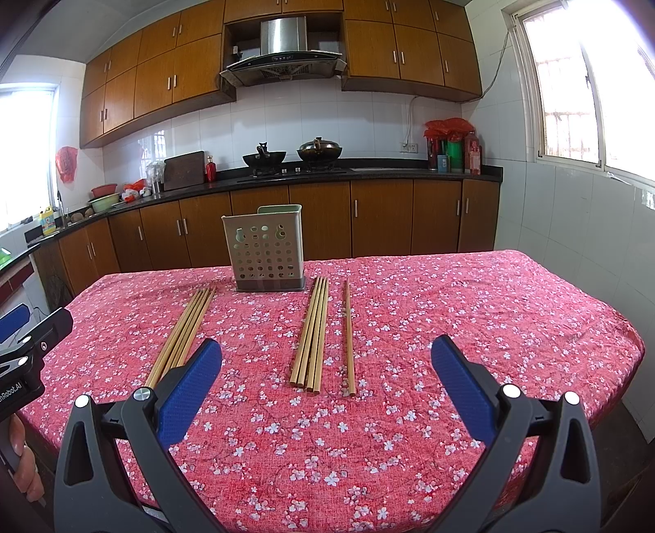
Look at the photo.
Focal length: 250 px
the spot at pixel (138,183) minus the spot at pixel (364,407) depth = 1.60 m
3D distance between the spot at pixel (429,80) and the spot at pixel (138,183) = 2.66 m
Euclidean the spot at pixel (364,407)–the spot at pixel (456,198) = 1.71 m
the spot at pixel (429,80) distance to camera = 1.40 m
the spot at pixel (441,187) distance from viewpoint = 1.53 m
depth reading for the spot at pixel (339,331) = 0.34 m
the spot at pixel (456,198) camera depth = 1.56 m
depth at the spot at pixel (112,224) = 1.47 m
